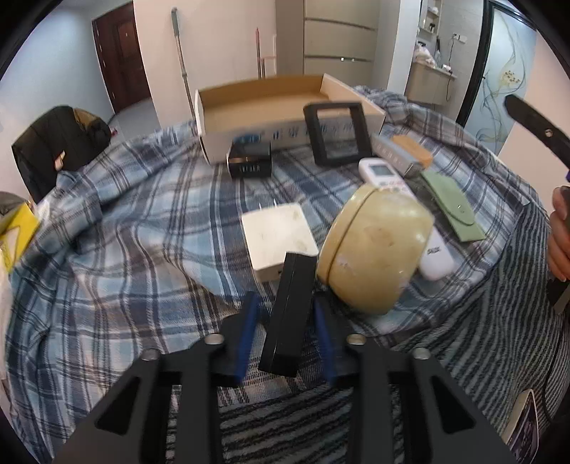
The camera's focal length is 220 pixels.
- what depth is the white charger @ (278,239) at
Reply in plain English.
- Somewhere near 14.7 centimetres.
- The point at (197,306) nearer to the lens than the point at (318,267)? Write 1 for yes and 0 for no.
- 0
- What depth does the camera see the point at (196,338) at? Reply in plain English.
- Looks like 12.5 centimetres.
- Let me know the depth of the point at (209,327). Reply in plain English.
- I'd estimate 13.1 centimetres.
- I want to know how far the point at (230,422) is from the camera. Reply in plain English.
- Estimated at 8.6 centimetres.
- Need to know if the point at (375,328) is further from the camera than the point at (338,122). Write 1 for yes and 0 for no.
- 0
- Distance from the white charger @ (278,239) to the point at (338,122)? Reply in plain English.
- I get 16.2 centimetres.
